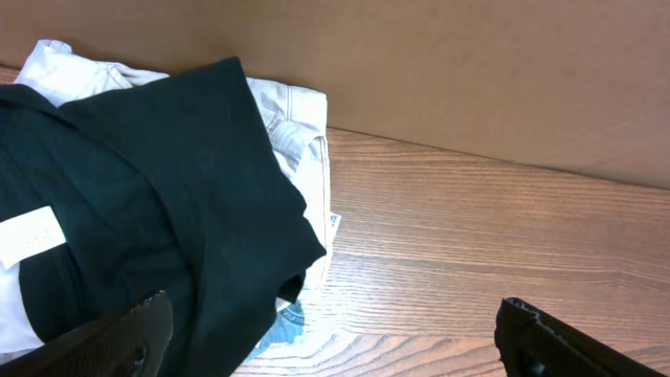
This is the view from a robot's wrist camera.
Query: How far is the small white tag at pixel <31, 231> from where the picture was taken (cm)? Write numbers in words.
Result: Twenty-one centimetres
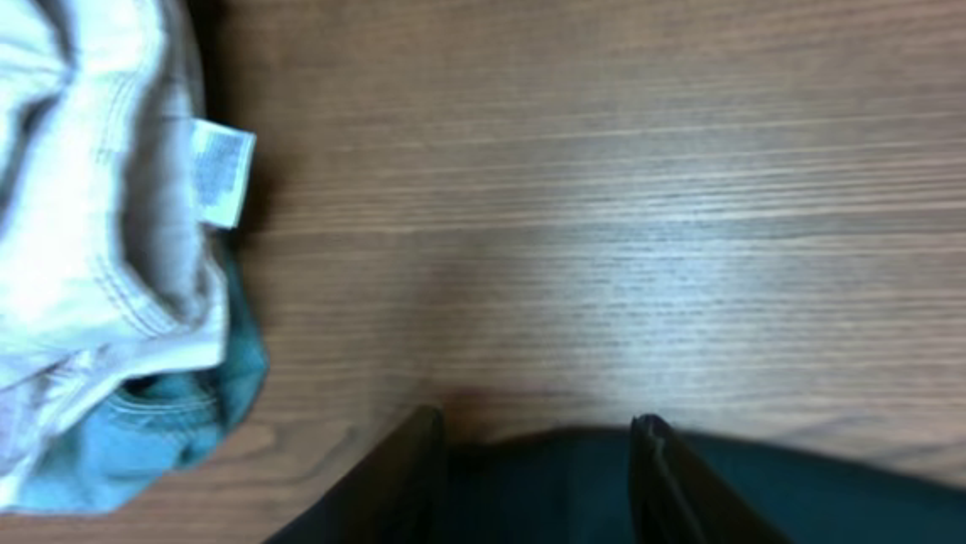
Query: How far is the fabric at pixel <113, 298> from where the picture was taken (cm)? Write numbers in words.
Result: Seventeen centimetres
